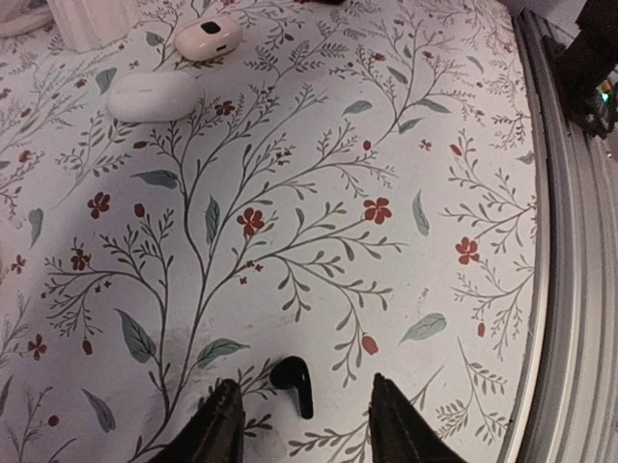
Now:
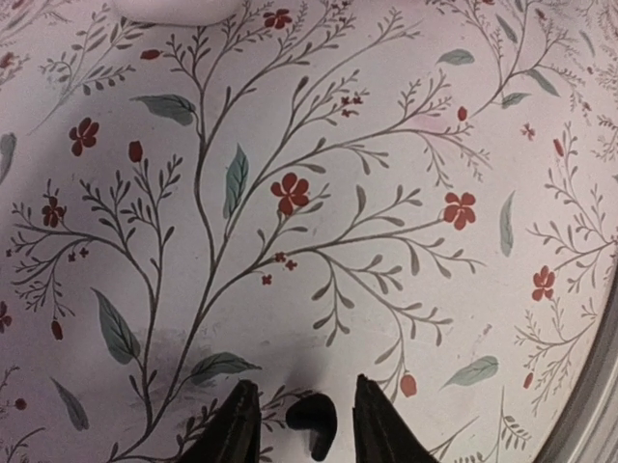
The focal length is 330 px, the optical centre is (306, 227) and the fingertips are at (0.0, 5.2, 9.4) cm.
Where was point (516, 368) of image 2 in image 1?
[464, 321]
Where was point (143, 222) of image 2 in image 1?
[150, 256]
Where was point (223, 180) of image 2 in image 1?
[203, 220]
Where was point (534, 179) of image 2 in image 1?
[437, 177]
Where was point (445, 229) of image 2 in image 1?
[368, 225]
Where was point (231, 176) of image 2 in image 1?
[208, 216]
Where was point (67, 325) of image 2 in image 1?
[96, 341]
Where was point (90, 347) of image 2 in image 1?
[115, 355]
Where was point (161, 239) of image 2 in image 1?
[165, 265]
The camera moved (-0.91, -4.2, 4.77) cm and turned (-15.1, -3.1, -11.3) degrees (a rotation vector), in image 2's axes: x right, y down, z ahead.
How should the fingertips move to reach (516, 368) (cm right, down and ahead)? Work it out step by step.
Match in image 1: (464, 321)
Lens distortion: too large to triangulate
Depth ~ 12.6 cm
Right of the camera ~ 10.1 cm
Down from the camera ~ 6.8 cm
Offset = (right, down, depth) - fingertips = (10.1, 6.8, 12.6) - (0.0, 5.2, 9.4) = (10.1, 1.6, 3.2) cm
Would the fingertips close on that exact spot? no
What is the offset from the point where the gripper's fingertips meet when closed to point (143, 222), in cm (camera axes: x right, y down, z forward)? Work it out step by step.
Match in image 1: (150, 256)
Lens distortion: noticeable, but triangulation still works here
Without the rotation = (150, 256) rotated by (15.1, 3.1, 11.3) degrees = (174, 140)
Disparity in y = 140 - 222 = -82 px
Pixels from centre = 140 - 227 = -87 px
Depth = (focal length * move down - pixels from centre * move ahead) / disparity = (330 * (-4.2) - (-87) * 4.77) / (-82) = (-1386 - (-414.99)) / (-82) = -971.01 / (-82) = 11.8 cm
Right of the camera ~ -6.3 cm
Down from the camera ~ -0.2 cm
Offset = (right, down, depth) - fingertips = (-6.3, -0.2, 11.8) - (0.0, 5.2, 9.4) = (-6.3, -5.4, 2.4) cm
Would the fingertips close on that exact spot? no
